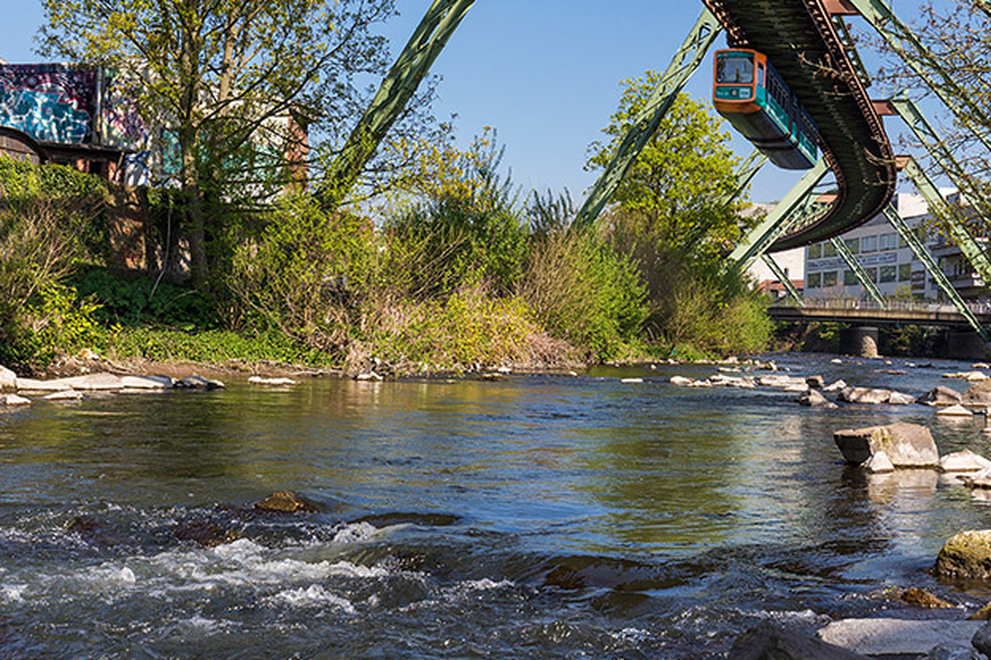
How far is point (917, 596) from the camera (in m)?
5.383
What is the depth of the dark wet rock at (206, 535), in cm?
661.7
